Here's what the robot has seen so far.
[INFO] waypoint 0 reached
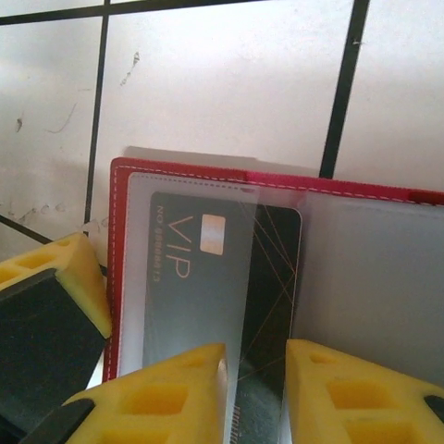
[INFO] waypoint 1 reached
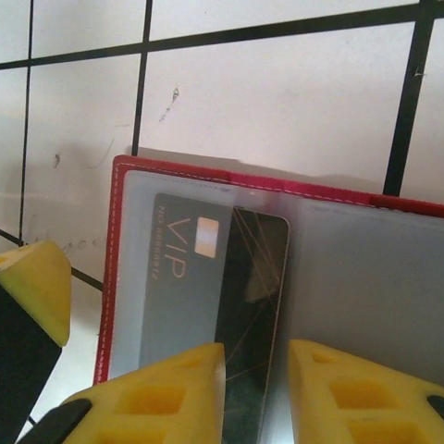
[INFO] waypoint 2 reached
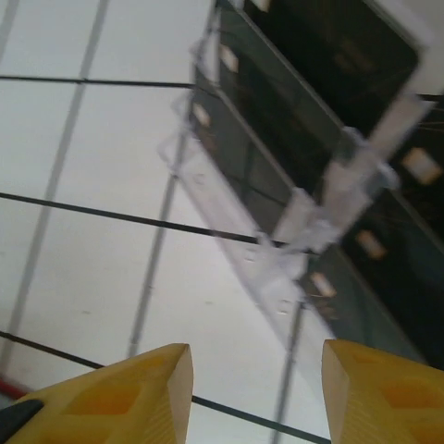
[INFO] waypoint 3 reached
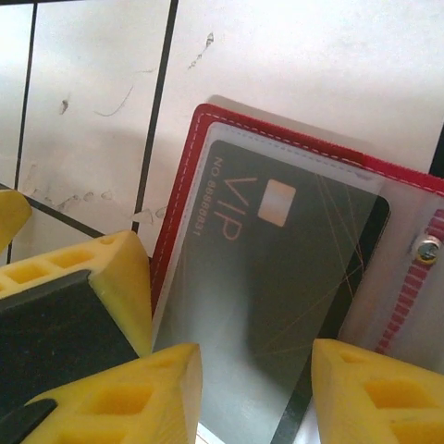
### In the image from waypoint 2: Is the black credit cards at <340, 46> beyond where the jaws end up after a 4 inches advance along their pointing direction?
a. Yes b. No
b

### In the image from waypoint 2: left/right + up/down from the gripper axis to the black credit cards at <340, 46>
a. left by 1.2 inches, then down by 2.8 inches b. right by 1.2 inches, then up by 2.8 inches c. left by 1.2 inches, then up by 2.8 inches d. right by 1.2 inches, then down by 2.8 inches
b

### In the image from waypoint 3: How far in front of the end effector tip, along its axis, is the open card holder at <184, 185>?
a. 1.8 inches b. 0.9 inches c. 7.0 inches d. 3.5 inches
a

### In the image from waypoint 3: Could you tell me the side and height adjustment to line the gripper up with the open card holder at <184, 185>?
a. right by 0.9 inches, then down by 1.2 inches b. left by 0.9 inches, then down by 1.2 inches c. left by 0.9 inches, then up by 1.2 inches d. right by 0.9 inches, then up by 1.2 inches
c

